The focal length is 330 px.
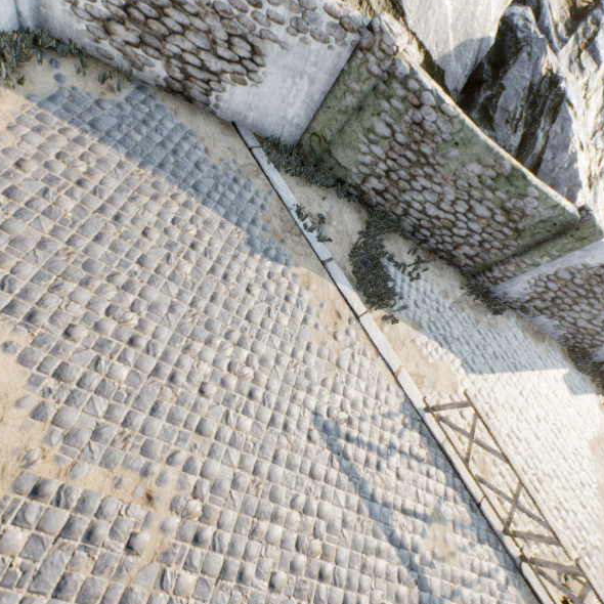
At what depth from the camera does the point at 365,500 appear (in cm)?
570

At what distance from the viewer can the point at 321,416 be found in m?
5.90

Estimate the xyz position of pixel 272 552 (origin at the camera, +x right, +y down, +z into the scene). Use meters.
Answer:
(-0.42, 3.59, 4.72)

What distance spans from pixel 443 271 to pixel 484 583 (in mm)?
7032

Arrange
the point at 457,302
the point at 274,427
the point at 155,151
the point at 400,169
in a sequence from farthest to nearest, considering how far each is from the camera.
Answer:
the point at 457,302 → the point at 400,169 → the point at 155,151 → the point at 274,427

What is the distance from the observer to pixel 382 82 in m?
6.37

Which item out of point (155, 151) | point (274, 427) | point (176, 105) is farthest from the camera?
point (176, 105)

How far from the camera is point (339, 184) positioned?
843 centimetres

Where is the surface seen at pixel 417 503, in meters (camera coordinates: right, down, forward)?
(2.16, 3.78, 6.16)

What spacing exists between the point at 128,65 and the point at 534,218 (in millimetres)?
9538

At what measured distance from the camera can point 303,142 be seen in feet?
25.7

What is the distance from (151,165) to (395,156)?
5227 mm

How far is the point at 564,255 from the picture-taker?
27.0 ft

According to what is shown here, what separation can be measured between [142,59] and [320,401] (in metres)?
7.51

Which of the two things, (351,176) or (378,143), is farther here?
(351,176)

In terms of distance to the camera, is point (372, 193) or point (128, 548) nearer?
point (128, 548)

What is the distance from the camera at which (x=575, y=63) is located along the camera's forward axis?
35.1 ft

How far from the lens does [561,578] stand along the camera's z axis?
7166mm

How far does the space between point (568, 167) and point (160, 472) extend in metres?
11.7

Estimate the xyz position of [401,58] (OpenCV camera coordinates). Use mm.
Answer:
(1853, -4509, 6045)

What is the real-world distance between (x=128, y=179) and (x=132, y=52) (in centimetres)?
275

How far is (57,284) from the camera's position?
469cm

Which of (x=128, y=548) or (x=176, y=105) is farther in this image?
(x=176, y=105)
